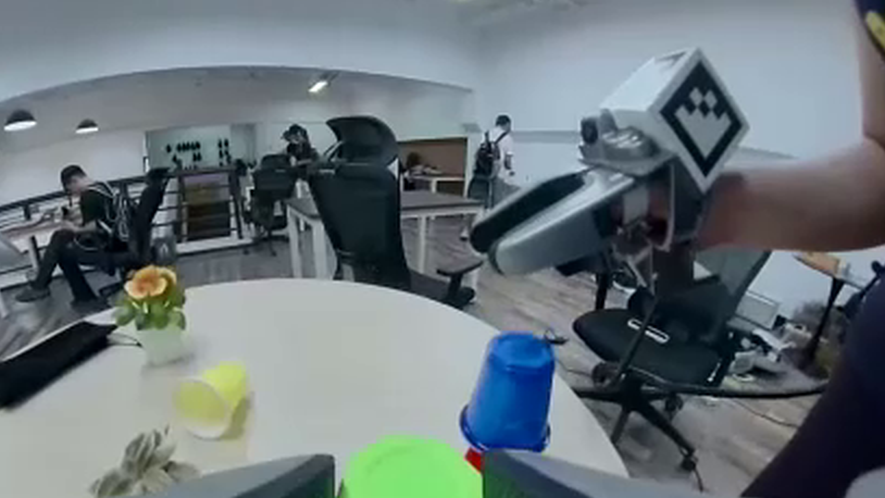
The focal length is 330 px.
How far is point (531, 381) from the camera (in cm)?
20.5
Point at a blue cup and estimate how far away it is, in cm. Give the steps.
Position in the image: (509, 407)
Endpoints: (475, 389), (549, 396)
Size in pixels = √((549 - 475)² + (396 - 389)²) = 74 px
True size ≈ 5.1 cm
Depth = focal length · true size / size in pixels = 330 · 5.1 / 74 = 22.7 cm
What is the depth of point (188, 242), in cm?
367.5
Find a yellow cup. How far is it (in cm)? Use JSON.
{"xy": [209, 399], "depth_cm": 30.8}
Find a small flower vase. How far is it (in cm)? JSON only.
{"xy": [166, 344], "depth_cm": 41.6}
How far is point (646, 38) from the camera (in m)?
2.392
